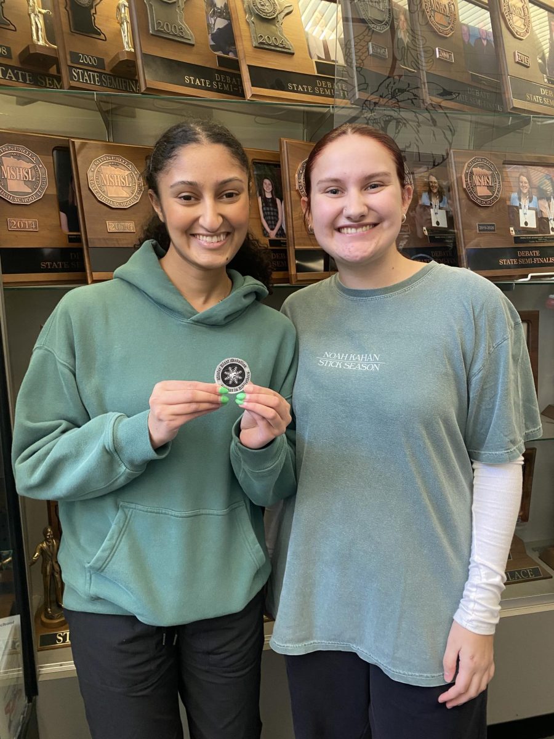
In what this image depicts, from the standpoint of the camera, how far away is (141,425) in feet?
3.11

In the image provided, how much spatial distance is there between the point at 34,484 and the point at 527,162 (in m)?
1.81

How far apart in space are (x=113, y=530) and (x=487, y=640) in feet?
2.63

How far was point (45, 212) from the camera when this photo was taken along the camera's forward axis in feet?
4.68

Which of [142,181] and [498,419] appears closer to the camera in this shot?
[498,419]

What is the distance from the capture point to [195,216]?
103cm

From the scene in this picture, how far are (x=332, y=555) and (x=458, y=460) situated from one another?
13.3 inches

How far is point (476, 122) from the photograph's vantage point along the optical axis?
1686mm

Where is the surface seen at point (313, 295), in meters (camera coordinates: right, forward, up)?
(0.09, 1.22, 0.18)

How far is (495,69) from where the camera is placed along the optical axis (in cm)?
166

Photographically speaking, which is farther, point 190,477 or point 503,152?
point 503,152

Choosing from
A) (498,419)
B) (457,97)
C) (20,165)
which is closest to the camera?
(498,419)

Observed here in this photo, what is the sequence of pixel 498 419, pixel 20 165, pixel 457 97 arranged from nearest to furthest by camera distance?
pixel 498 419, pixel 20 165, pixel 457 97

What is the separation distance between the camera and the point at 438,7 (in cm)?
161

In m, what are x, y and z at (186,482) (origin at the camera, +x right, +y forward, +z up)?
(-0.19, 1.06, -0.24)

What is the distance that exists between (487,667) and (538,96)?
1779mm

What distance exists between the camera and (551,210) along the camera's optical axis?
5.65 feet

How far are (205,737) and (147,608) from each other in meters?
0.40

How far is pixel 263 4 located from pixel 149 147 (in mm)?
585

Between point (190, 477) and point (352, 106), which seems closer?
point (190, 477)

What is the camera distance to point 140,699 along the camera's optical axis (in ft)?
3.48

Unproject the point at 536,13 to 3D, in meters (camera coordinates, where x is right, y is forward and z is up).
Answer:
(0.90, 1.71, 1.24)

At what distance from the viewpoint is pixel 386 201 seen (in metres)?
1.01
